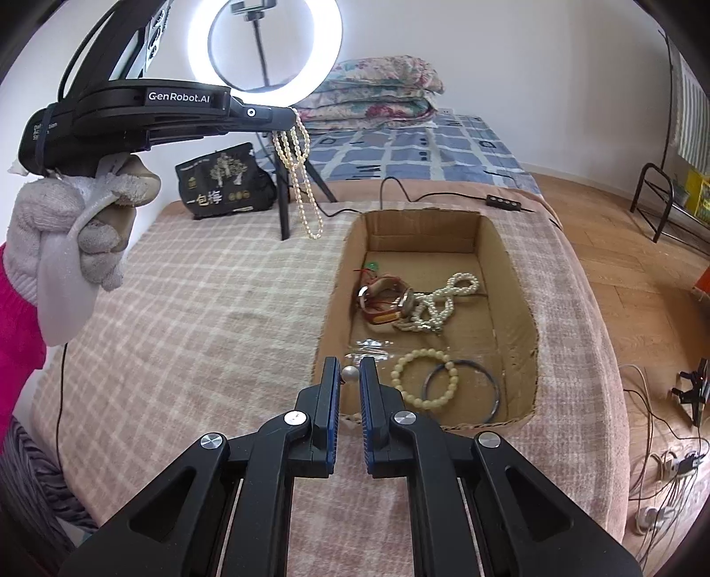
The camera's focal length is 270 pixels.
how far away is the brown watch at column 384, row 298 from the camera in this shot
Report lengths in cm.
31
Camera-to-cardboard box at column 514, row 285 range in cm?
23
How far away does the small silver bead earring at column 349, row 373 sit from the point where this was shot in cm?
12
If I'm looking through this camera, how far away is the checked blanket at column 213, row 320 in cm?
33
From the camera, how far is the surface at column 550, row 361 in cm?
22
closer one? the surface at column 349, row 135 / the surface at column 349, row 361
surface at column 349, row 361
Ranking the surface at column 389, row 116 and the surface at column 285, row 255 by distance from the camera, which comes out farther?
surface at column 389, row 116
